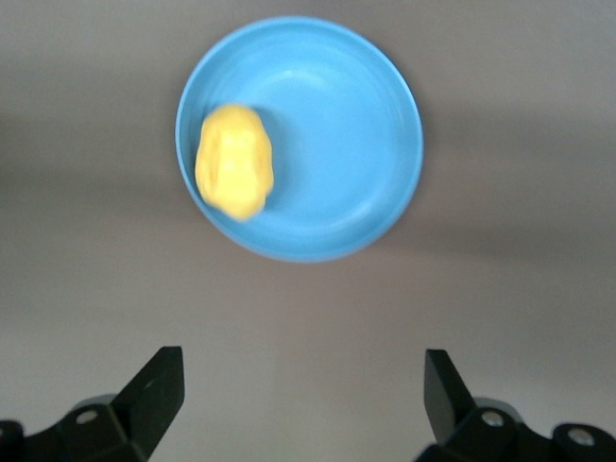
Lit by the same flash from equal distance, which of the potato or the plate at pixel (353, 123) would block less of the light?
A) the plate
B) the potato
B)
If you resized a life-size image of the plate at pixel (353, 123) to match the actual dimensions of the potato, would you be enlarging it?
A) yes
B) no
B)
